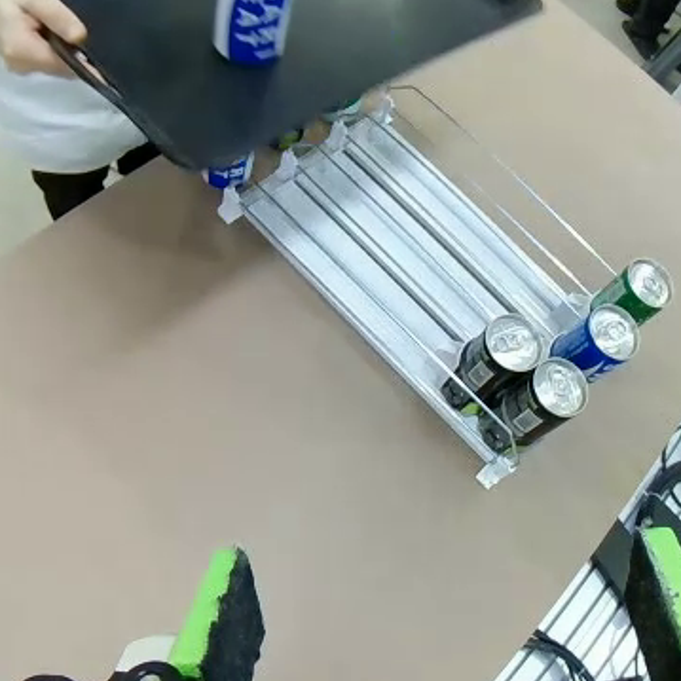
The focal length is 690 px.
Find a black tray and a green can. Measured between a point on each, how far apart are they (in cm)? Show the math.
Black tray: pixel (384, 4), depth ≈ 58.0 cm
Green can: pixel (642, 291), depth ≈ 59.2 cm
Gap in the image plane ≈ 35.6 cm
Depth gap = 59.2 - 58.0 = 1.2 cm
Total distance = √(gap in the image plane² + depth gap²) = √(35.6² + 1.2²) = 35.6 cm
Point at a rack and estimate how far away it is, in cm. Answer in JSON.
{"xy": [372, 209], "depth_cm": 70.7}
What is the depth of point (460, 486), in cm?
62.7
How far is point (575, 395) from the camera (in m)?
0.549
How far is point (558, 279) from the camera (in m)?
0.751
